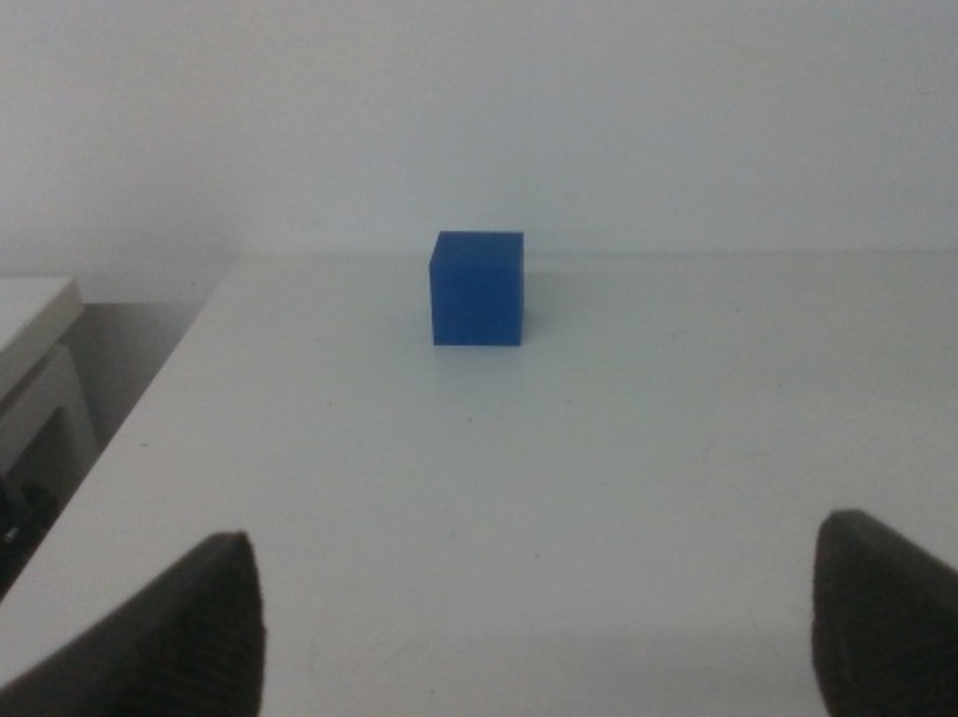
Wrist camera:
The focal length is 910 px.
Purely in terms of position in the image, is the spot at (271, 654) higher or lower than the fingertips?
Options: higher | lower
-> lower
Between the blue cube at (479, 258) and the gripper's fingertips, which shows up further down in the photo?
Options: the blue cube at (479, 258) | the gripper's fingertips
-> the gripper's fingertips
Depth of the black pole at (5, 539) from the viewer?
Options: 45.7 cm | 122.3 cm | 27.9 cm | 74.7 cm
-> 45.7 cm
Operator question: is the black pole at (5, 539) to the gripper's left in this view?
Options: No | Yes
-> Yes
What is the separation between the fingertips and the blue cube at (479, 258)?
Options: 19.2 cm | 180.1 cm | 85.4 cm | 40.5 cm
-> 40.5 cm
